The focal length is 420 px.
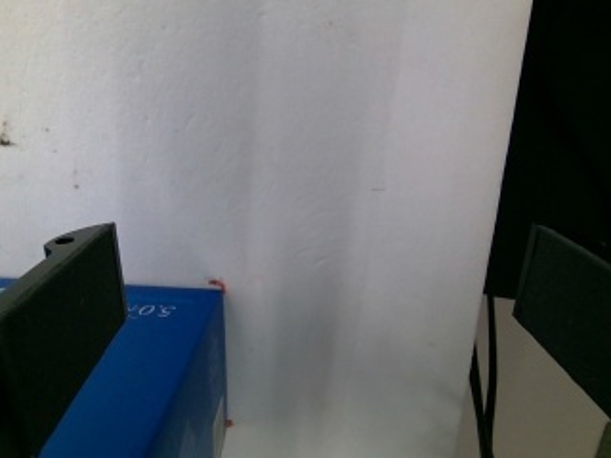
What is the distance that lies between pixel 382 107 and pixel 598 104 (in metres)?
0.176

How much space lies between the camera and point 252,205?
0.219 m

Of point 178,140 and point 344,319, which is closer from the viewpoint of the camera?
point 178,140

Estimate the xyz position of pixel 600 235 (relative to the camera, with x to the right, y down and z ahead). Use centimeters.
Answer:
(20.9, 0.5, 30.5)

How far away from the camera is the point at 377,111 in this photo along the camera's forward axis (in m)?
0.205

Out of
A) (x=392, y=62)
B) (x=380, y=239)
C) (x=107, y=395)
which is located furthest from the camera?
(x=380, y=239)

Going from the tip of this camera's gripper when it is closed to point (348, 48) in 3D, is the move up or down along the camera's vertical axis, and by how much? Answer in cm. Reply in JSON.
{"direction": "up", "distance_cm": 9.3}

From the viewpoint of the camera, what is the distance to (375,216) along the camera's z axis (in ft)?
0.723

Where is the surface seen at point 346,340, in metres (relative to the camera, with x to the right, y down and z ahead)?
(0.023, 0.065, 0.242)

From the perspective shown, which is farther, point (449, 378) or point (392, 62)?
point (449, 378)

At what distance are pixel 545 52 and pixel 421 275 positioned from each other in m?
0.175

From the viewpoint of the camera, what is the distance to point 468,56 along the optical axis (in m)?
0.198

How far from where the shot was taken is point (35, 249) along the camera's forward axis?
0.227 metres

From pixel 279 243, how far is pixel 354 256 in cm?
4.1

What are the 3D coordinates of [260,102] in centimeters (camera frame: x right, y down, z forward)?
(-2.2, -6.3, 20.4)

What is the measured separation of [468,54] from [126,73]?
0.540 feet

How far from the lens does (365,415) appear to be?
25.7 cm

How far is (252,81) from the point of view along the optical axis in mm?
201

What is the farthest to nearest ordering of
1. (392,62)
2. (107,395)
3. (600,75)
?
(600,75), (392,62), (107,395)

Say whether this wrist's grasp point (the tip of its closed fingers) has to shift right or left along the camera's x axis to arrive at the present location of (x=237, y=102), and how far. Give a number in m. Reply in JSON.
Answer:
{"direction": "left", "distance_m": 0.037}

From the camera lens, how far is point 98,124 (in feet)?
0.679

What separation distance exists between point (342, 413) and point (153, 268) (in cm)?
14.5

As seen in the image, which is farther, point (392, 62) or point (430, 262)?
point (430, 262)

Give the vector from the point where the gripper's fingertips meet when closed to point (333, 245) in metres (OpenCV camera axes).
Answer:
(0.011, 0.001, 0.111)

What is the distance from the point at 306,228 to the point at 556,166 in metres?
0.194

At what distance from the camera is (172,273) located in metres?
0.231

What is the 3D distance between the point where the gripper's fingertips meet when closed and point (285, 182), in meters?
0.107
